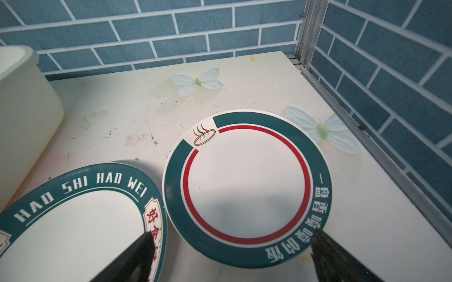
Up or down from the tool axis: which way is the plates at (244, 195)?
Down
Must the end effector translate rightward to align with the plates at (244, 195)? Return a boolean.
True
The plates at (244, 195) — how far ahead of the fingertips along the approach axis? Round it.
7 cm
